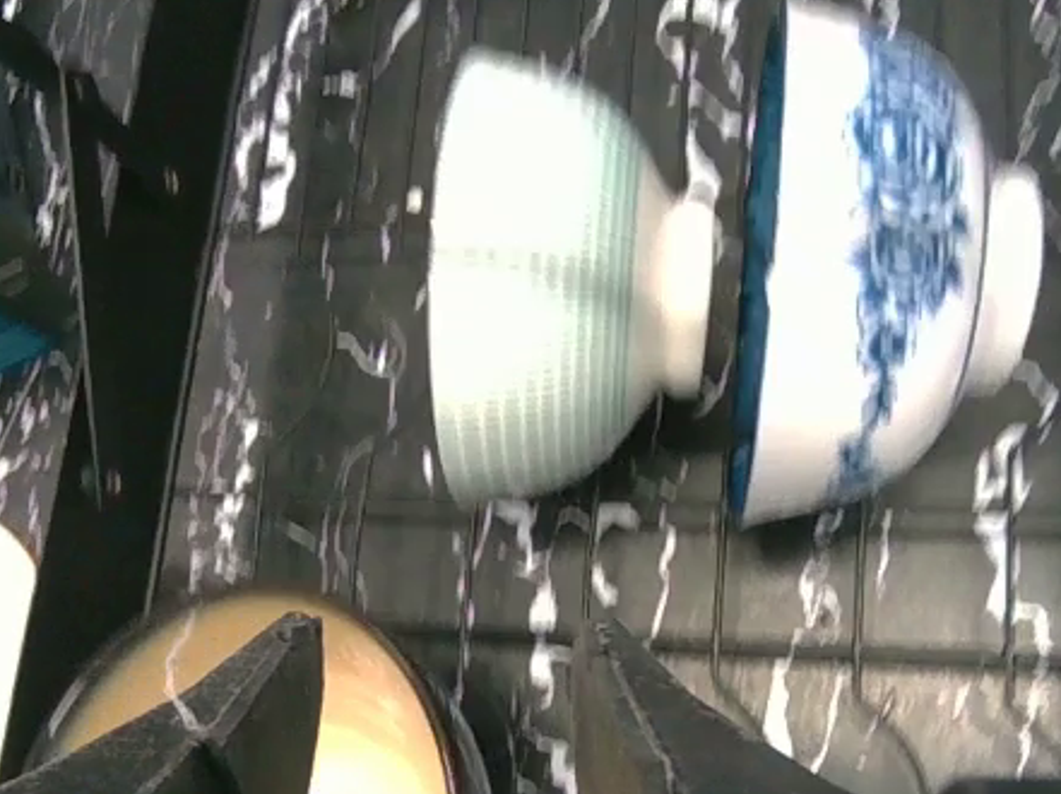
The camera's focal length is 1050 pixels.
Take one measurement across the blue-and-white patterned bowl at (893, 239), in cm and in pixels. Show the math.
Real size ≈ 9.1 cm
Edges: (879, 487), (904, 38)
Apparent size = √((904 - 879)² + (487 - 38)²) = 450 px
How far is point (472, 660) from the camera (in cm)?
31.7
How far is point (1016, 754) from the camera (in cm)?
26.9
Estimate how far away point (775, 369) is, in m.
0.196
